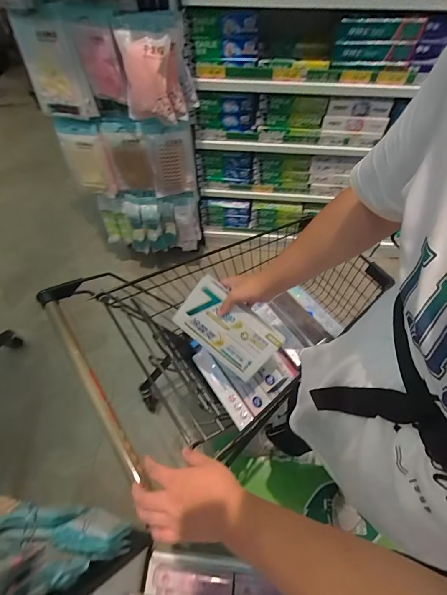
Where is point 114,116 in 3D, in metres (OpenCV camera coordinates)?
(-0.371, -0.617, 1.076)

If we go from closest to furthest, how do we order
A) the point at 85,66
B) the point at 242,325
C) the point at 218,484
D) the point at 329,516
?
the point at 218,484
the point at 242,325
the point at 85,66
the point at 329,516

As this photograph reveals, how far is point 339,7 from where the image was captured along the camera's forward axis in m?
0.882

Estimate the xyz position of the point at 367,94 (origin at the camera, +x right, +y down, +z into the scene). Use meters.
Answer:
(0.480, -0.678, 1.056)

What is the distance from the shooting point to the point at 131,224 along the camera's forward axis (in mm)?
1371

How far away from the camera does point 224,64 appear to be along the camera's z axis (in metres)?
1.026

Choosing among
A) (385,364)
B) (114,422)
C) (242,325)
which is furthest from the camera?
(242,325)

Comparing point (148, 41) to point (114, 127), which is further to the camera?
point (114, 127)

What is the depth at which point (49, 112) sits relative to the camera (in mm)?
1025

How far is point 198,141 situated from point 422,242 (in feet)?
3.887

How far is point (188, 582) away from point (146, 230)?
1.240m

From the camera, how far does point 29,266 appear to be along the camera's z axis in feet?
5.120

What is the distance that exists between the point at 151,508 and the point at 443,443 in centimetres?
35.5

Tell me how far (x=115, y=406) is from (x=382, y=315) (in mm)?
1187

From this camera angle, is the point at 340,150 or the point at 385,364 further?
the point at 340,150

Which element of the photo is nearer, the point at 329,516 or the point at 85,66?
the point at 85,66

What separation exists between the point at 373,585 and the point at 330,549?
3.8 cm

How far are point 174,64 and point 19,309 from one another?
4.344 feet

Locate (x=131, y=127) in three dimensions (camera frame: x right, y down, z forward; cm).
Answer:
(-30.8, -57.1, 106.2)

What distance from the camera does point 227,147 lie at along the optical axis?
1.274 meters

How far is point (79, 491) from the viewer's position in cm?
115.0

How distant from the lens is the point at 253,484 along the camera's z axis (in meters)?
1.202

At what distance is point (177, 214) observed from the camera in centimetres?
134.7
